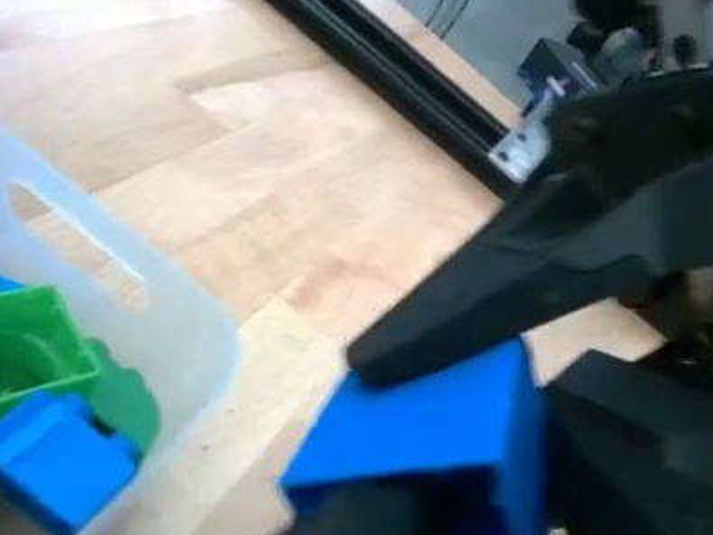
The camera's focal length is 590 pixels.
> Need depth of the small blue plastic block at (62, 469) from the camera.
Around 5.7in.
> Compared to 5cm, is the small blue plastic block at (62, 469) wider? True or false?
False.
